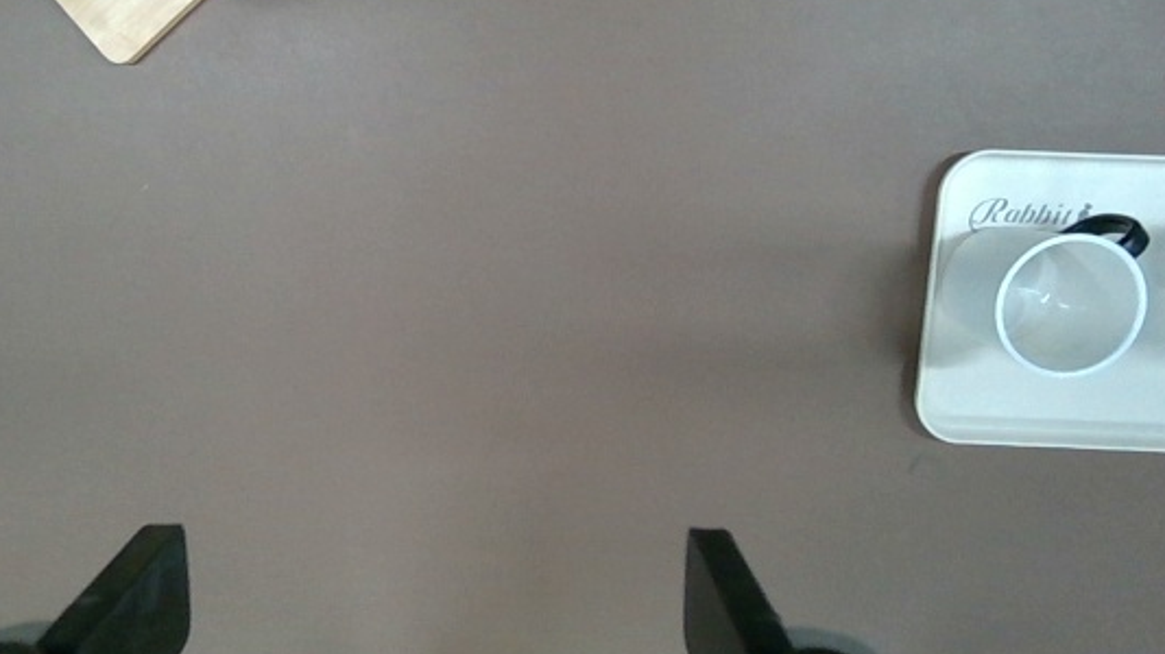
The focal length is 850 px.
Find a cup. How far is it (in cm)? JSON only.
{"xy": [1057, 299], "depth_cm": 61.5}
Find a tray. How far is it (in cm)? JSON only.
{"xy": [978, 397], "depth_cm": 63.7}
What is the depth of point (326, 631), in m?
0.687
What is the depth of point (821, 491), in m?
0.655
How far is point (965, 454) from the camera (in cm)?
64.7
